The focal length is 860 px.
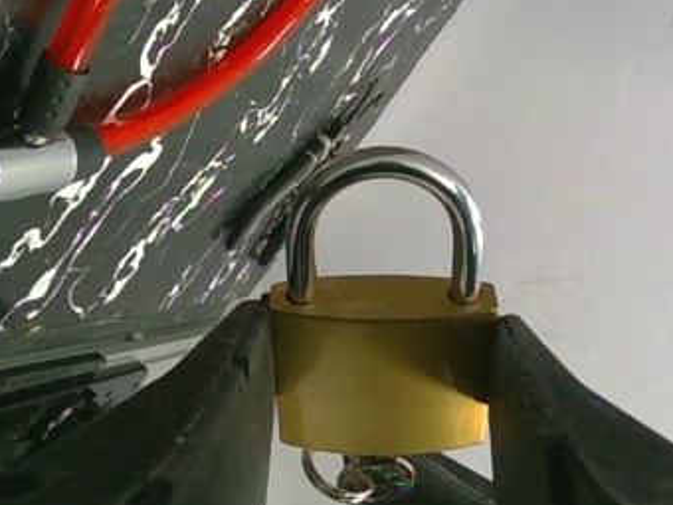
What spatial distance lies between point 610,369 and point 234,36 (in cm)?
46.1

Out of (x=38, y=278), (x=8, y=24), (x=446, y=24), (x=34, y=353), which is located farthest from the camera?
(x=446, y=24)

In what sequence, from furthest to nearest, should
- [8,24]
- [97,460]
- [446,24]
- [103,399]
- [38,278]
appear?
[446,24] → [103,399] → [38,278] → [8,24] → [97,460]

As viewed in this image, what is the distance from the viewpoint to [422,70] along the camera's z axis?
0.742 m

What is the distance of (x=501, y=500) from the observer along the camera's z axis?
12.0 centimetres

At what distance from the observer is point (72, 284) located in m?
0.434

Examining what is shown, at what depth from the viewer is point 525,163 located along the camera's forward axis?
2.390 feet

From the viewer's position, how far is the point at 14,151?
11.18 inches

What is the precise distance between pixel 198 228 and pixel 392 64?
0.220m

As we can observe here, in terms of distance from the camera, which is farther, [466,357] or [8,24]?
[8,24]

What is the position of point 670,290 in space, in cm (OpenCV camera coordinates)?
(28.1, 3.1, 70.2)

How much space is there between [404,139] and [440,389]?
2.041 ft

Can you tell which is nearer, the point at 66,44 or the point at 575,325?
the point at 66,44

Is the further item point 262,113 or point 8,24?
point 262,113

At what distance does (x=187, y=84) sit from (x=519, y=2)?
0.436 m

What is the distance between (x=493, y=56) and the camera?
28.94 inches

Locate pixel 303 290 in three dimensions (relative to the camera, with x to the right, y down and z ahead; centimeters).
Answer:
(-0.5, 0.6, 14.2)

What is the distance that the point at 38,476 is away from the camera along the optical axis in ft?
0.260

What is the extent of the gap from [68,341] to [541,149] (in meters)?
0.428

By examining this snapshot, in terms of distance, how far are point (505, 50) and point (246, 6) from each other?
0.392 metres

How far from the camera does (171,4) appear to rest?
13.36 inches

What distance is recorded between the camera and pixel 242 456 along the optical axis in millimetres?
110

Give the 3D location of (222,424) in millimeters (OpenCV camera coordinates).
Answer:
(-13, 19, 98)
